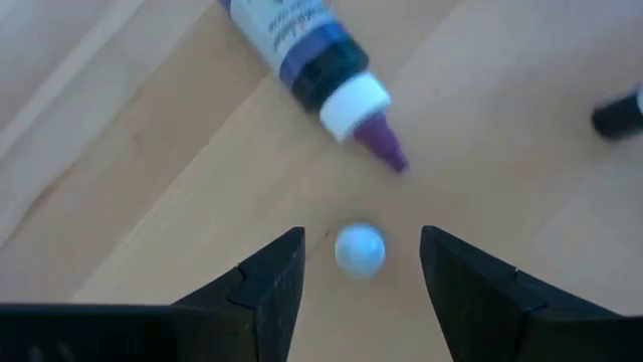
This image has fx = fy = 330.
the white cap seen at (360,99) width across:
1.5 cm
the white cap seen at (360,99) end-to-end length:
2.7 cm
measured depth of the white cap seen at (360,99):
12.4 cm
